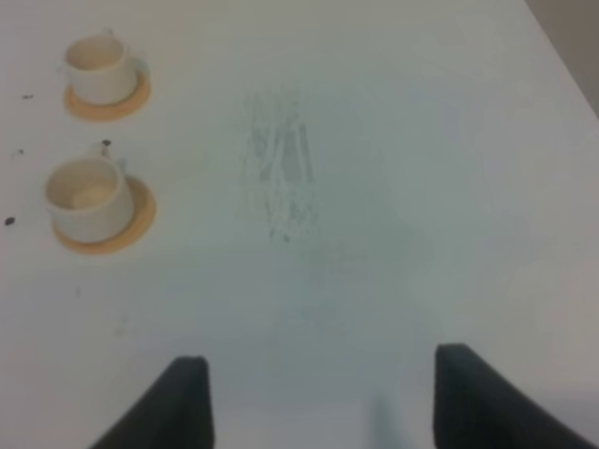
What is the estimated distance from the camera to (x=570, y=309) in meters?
0.404

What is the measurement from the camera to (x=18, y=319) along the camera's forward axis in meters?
0.405

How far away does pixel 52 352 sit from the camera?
390 mm

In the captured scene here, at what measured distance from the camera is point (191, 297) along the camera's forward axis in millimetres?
413

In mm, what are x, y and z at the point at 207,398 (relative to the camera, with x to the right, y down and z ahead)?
(-17, 33, 115)

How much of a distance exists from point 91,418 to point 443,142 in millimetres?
332

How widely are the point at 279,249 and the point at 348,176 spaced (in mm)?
89

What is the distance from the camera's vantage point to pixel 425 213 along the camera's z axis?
45.5 cm

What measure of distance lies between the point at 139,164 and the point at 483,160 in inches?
10.87

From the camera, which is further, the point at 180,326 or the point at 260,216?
the point at 260,216

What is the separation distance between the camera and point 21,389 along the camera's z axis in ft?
1.230

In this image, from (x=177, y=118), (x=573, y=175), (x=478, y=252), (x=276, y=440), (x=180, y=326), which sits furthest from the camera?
(x=177, y=118)

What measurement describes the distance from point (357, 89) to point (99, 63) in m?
0.226

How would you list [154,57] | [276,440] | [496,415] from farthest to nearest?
1. [154,57]
2. [276,440]
3. [496,415]

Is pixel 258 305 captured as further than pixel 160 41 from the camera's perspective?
No

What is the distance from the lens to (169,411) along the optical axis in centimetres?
9.4

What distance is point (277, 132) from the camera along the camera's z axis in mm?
512

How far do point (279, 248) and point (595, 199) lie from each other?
24.0cm

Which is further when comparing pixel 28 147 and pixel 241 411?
pixel 28 147

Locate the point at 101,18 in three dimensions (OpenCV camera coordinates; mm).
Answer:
(-200, -208, 616)

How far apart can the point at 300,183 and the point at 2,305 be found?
228 mm

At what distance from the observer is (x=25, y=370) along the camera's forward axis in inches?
15.05

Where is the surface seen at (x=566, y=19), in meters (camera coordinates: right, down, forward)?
(0.248, -0.191, 0.571)
